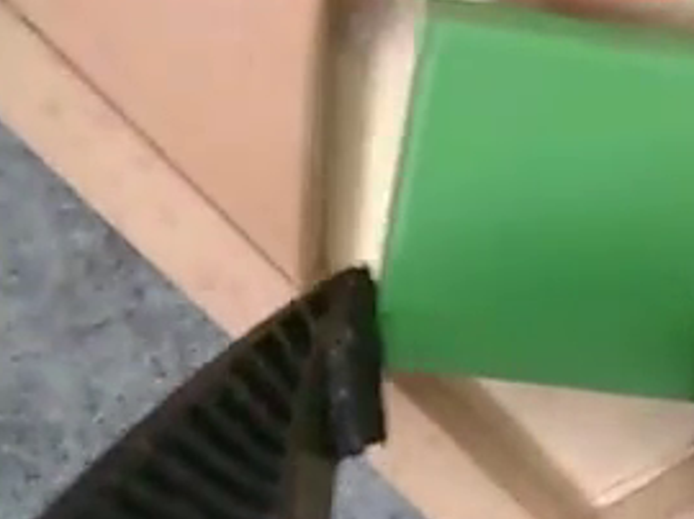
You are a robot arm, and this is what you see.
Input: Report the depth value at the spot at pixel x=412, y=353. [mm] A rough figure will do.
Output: 120
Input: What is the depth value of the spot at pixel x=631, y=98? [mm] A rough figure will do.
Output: 106
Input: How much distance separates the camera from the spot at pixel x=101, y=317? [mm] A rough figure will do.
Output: 143
